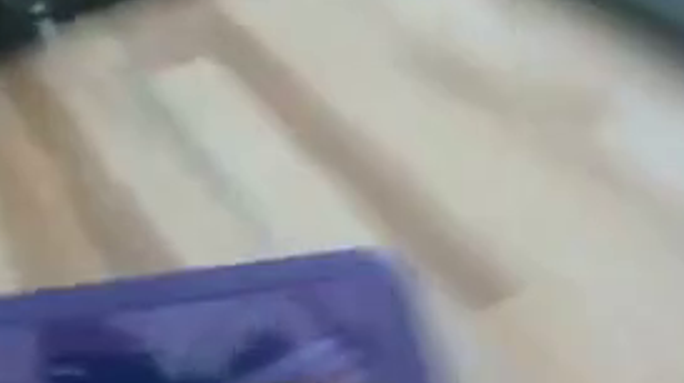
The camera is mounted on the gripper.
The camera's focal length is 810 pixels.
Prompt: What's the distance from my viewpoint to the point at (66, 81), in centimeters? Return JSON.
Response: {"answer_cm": 53.5}

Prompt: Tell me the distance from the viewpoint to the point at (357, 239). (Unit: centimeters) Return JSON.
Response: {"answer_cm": 41.9}

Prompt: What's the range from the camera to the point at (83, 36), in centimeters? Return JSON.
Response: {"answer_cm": 57.5}

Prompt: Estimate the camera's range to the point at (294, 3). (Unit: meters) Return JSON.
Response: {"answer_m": 0.594}

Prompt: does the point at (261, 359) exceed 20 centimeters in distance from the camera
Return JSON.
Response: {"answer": true}

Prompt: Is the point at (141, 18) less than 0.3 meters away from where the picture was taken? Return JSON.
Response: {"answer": false}

